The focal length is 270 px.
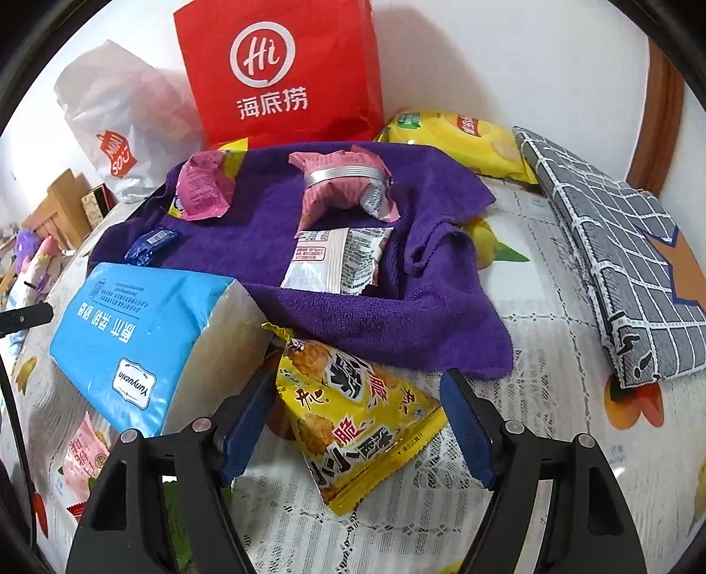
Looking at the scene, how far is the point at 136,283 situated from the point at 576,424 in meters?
0.248

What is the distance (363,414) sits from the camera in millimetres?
92

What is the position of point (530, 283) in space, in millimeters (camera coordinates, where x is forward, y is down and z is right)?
(161, -12, 119)

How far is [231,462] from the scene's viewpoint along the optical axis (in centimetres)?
6.3

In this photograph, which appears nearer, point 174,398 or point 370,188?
point 174,398

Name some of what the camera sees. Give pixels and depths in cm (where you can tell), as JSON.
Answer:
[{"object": "grey checked fabric pouch", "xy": [618, 264]}, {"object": "rumpled purple towel", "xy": [308, 304], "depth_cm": 12.4}, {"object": "red paper carrier bag", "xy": [282, 71]}, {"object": "yellow crinkled crisp bag", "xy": [353, 419], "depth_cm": 9.0}]

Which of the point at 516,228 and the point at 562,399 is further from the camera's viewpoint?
the point at 516,228

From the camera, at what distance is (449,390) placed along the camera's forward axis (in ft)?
0.320

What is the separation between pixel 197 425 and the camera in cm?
6.8

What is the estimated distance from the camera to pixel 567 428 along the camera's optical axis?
10.1 cm

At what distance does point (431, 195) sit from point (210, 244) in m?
0.188

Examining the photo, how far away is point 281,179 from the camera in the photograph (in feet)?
0.880

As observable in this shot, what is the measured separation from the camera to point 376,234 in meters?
0.167

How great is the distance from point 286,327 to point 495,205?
8.27 inches

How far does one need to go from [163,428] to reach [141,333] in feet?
0.144

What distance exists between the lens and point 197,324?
94 millimetres

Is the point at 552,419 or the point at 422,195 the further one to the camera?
the point at 422,195

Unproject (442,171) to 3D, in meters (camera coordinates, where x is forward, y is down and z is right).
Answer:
(0.210, -0.112, 0.073)
